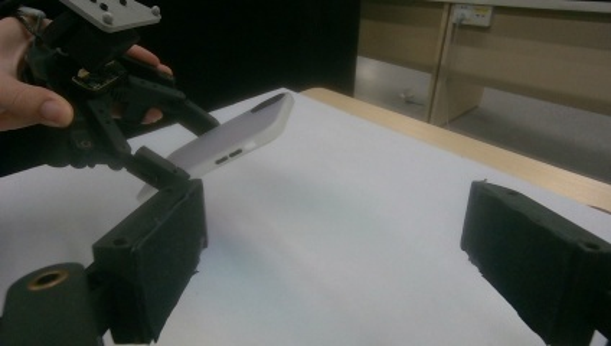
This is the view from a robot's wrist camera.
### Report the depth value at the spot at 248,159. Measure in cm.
43.7 centimeters

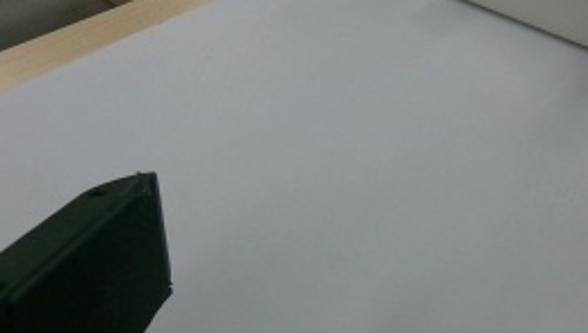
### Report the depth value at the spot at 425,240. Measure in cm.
23.4 centimeters

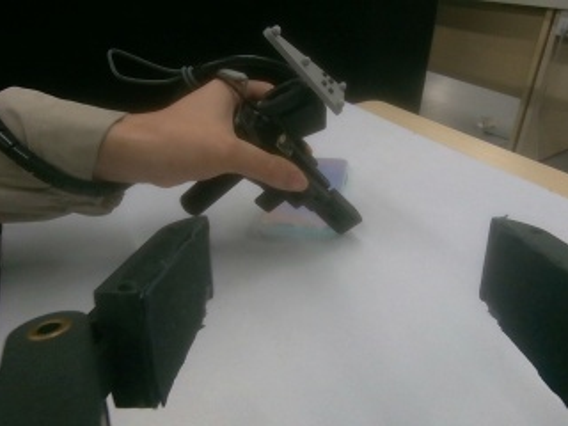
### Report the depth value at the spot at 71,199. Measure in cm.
27.2 centimeters

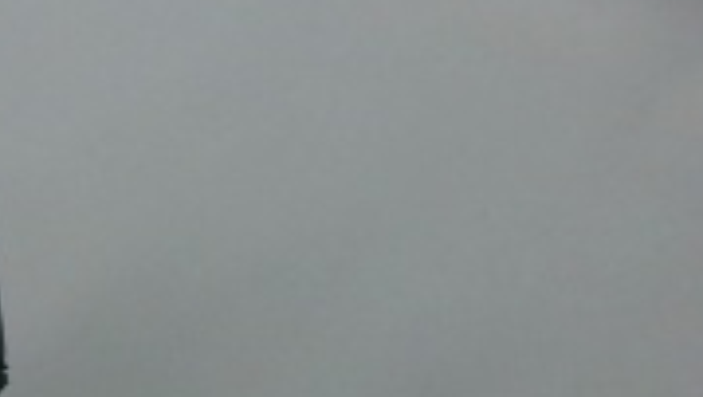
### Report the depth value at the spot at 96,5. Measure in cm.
34.0 centimeters

